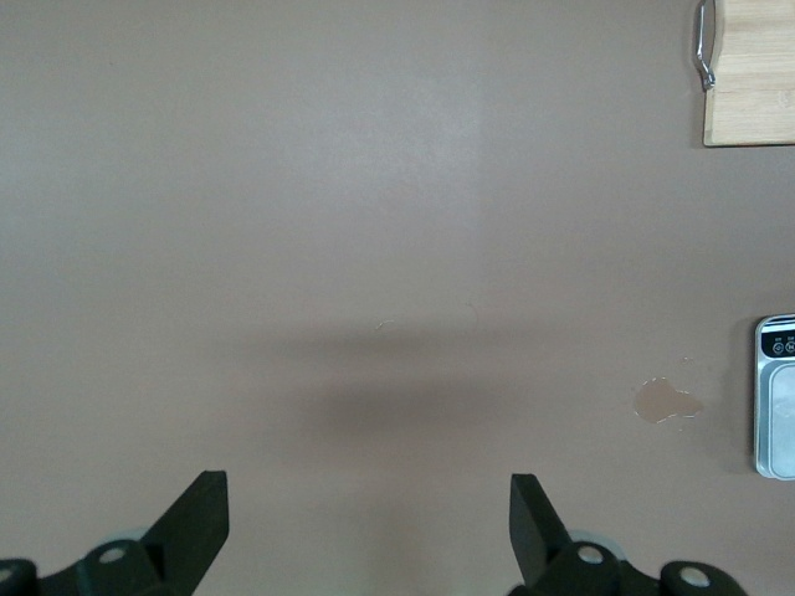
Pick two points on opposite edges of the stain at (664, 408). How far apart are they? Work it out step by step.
True span ≈ 4.6 cm
Edges: (656, 422), (676, 391)
Span in pixels = √((676 − 656)² + (422 − 391)²) = 37 px
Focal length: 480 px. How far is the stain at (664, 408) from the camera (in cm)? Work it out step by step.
Depth = focal length × true span ÷ span in pixels = 480 × 4.6 ÷ 37 = 59.7 cm
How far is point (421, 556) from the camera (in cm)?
63.1
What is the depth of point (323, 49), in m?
0.533
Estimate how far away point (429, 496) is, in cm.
61.6
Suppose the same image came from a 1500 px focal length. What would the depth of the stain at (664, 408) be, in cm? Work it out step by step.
Depth = focal length × true span ÷ span in pixels = 1500 × 4.6 ÷ 37 = 186.5 cm
